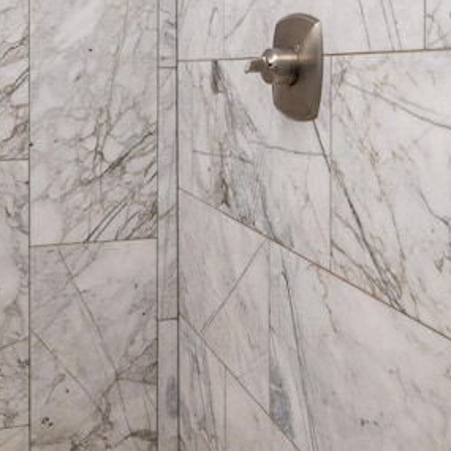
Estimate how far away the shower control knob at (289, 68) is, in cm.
101.1
